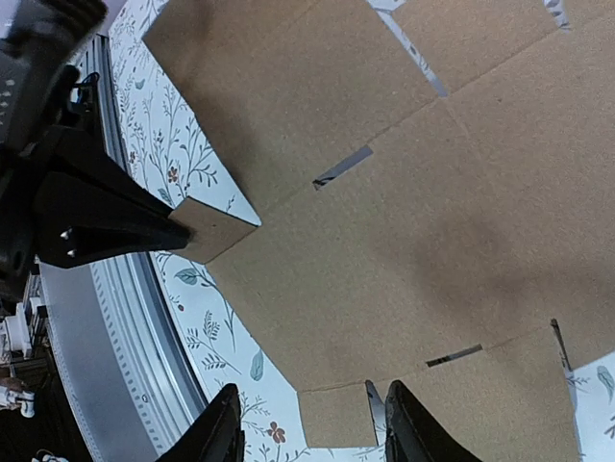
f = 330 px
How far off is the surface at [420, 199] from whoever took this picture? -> 12.9cm
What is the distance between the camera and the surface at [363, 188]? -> 13.7cm
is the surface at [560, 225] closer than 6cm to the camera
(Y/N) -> N
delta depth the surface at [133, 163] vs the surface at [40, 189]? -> 22.3cm
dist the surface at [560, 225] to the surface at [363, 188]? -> 8.6cm
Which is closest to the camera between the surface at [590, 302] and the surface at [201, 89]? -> The surface at [590, 302]
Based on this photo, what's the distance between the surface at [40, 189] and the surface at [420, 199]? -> 15.8cm
